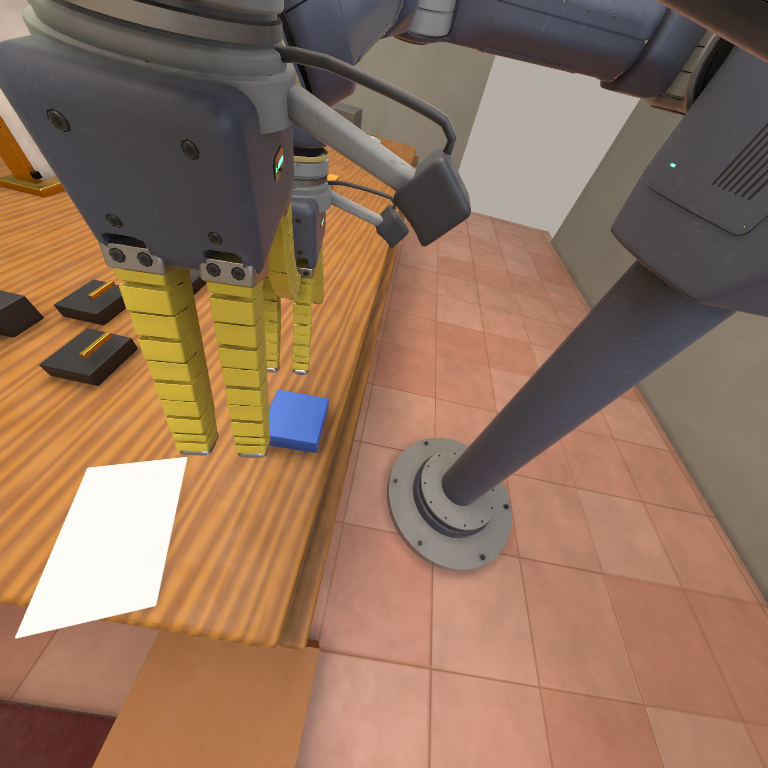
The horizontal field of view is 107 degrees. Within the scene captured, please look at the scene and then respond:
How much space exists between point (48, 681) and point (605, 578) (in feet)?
5.96

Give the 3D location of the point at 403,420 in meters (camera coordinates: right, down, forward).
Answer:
(0.100, 0.188, 1.446)

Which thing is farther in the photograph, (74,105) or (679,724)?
(679,724)

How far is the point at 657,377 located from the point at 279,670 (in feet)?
8.19

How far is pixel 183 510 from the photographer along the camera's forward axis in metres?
0.38

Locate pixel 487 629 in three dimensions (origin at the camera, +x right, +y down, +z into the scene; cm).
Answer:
(35.5, 84.3, 96.6)

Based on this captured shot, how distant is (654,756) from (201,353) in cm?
161.6

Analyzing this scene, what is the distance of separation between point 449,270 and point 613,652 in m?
2.56

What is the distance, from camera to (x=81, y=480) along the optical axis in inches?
14.94

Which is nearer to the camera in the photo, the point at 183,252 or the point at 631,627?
the point at 183,252

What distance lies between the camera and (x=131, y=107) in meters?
0.07

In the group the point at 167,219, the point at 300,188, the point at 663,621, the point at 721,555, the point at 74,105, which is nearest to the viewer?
the point at 74,105

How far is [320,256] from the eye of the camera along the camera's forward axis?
313 millimetres

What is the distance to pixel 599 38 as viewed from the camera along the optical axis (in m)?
0.37

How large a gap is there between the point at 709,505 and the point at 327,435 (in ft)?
6.92

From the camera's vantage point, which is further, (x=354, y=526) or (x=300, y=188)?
(x=354, y=526)

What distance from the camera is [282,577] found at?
1.161 ft

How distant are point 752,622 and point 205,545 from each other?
203.8cm

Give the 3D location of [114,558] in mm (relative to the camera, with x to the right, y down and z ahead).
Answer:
(-319, 207, 333)

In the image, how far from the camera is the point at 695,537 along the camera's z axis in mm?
1334

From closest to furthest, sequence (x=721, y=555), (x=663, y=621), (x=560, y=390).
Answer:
(x=560, y=390), (x=663, y=621), (x=721, y=555)

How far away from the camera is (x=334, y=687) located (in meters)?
0.81

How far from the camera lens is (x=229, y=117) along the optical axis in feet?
0.23
